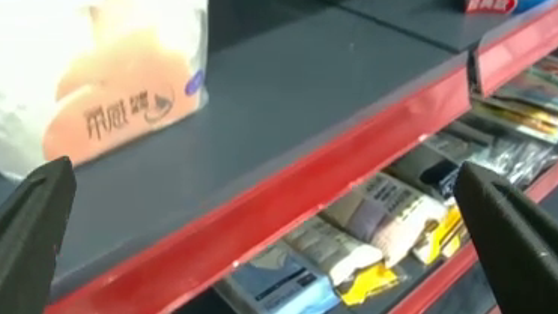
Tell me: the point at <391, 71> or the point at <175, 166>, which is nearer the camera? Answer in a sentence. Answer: Looking at the point at <391, 71> and the point at <175, 166>, the camera sits closer to the point at <175, 166>.
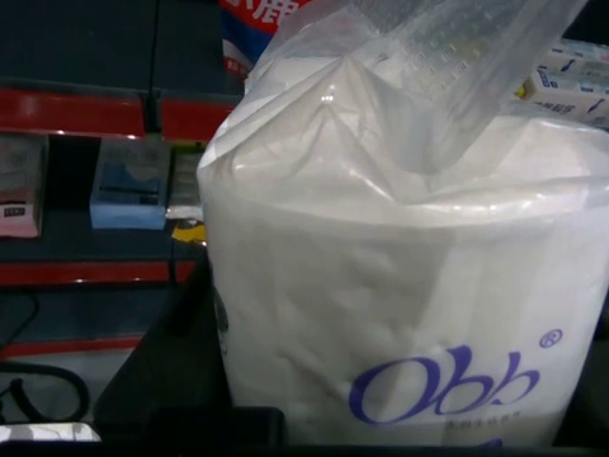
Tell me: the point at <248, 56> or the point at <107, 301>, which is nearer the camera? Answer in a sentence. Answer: Looking at the point at <248, 56> and the point at <107, 301>, the camera sits closer to the point at <248, 56>.
